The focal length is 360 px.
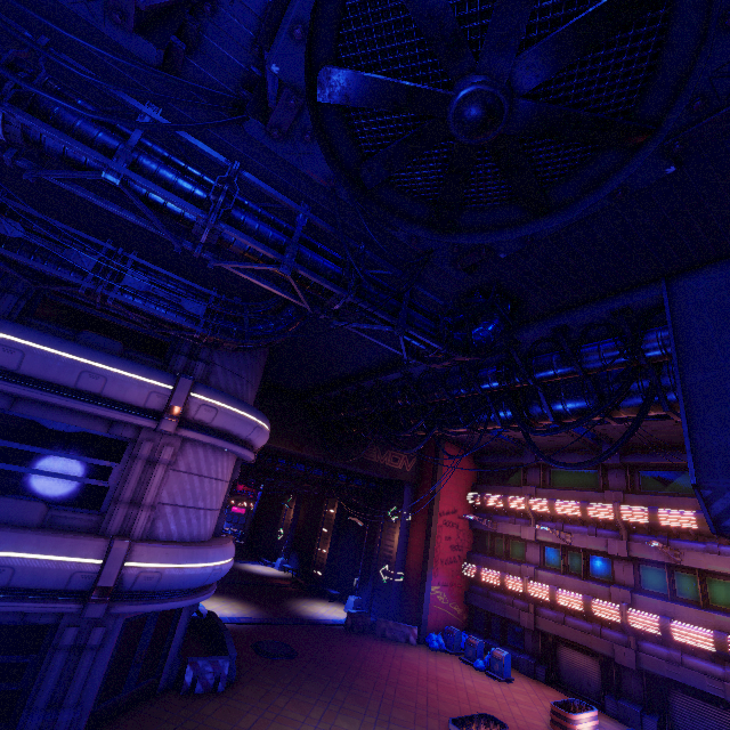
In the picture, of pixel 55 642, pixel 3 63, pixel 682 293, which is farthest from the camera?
pixel 55 642

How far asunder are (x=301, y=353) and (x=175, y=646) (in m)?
11.5

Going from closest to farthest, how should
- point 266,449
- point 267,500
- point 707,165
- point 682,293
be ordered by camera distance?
point 707,165, point 682,293, point 266,449, point 267,500

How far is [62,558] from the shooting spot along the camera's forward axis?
8.82m

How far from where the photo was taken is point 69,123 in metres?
4.70

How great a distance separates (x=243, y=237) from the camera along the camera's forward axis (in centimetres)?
563

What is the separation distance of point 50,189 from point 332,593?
2891cm

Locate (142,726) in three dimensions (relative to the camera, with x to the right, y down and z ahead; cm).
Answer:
(-624, 1010, 1021)

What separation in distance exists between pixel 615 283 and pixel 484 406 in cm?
593

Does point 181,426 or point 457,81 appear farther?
point 181,426

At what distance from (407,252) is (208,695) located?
15690 mm

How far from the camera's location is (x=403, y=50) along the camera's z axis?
15.4ft

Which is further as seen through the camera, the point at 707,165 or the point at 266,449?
the point at 266,449

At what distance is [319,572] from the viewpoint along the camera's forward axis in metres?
31.6

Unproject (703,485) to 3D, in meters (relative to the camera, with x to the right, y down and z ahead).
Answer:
(6.14, 2.19, 6.63)

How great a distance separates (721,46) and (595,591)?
2325 centimetres

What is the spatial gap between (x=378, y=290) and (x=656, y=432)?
18.5 m

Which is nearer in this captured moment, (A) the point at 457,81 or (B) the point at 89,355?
(A) the point at 457,81

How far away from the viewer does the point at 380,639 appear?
70.4 feet

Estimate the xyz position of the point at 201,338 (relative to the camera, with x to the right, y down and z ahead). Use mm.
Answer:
(-4446, -728, 9914)

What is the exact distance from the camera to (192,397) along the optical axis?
36.8ft

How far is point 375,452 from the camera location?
2548cm

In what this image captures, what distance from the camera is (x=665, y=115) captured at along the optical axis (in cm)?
462
